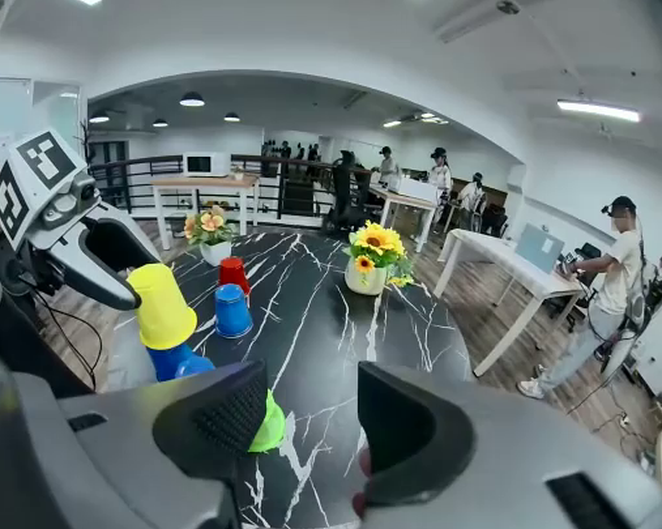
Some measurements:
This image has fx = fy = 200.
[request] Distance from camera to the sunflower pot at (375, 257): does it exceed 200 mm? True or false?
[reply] True.
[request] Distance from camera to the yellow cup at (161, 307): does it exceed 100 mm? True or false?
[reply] True.
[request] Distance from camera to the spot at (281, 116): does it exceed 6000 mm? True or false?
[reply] False.
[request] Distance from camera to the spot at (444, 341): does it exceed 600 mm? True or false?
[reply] False.
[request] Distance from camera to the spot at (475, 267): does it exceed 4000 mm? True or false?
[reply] False.
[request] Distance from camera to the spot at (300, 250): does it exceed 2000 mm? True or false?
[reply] False.
